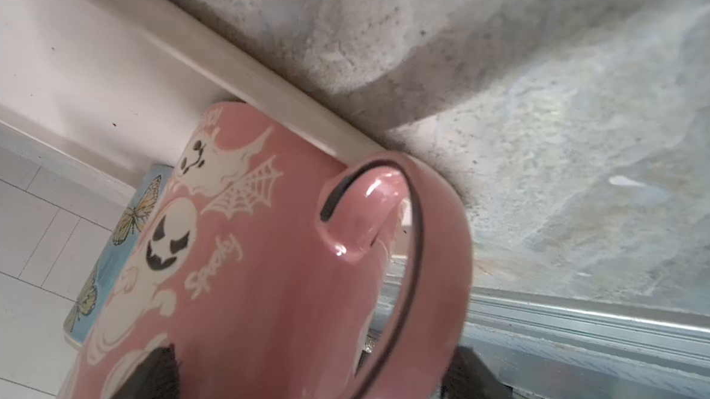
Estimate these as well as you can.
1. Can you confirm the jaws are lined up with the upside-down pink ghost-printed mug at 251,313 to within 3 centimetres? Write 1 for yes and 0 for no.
1
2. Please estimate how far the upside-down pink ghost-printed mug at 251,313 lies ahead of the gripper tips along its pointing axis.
1.3 centimetres.
